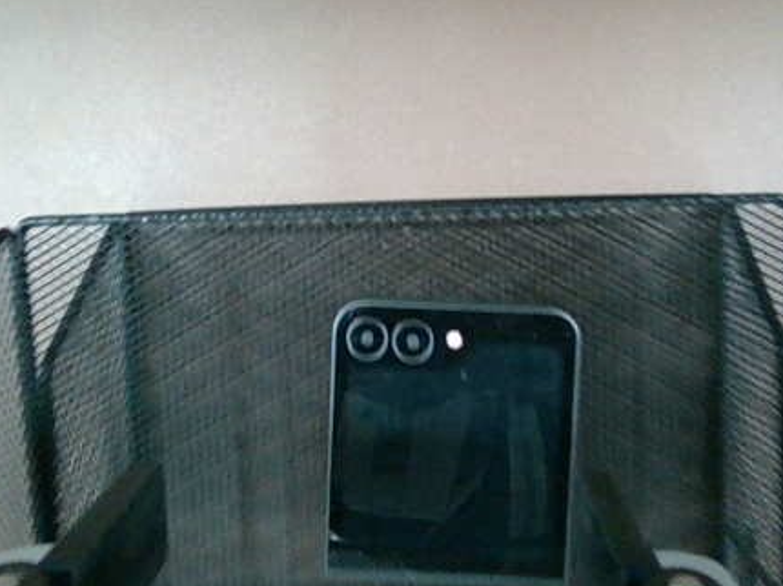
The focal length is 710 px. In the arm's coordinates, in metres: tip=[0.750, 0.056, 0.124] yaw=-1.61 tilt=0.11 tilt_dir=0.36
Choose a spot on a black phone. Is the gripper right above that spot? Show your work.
Black phone: pixel (450, 444)
Going straight down, the gripper lands at: (389, 434)
Gap right in the image ≈ 0.018 m
Gap up in the image ≈ -0.003 m
Image right, in the arm's axes = (cos(yaw), sin(yaw)) = (cos(-1.61), sin(-1.61)) = (-0.039, -0.999)
Image up, in the arm's axes = (-sin(yaw), cos(yaw)) = (0.999, -0.039)
Move = gap right × image right + gap up × image up = 0.018 × (-0.039, -0.999) + (-0.003) × (0.999, -0.039) = (-0.004, -0.018) m
Target = tip + move = (0.750, 0.056) + (-0.004, -0.018) = (0.746, 0.038) m
Length of the move = √((-0.004)² + (-0.018)²) = 0.018 m
Lined up (within 0.02 m)? 0.018 < 0.02, so yes
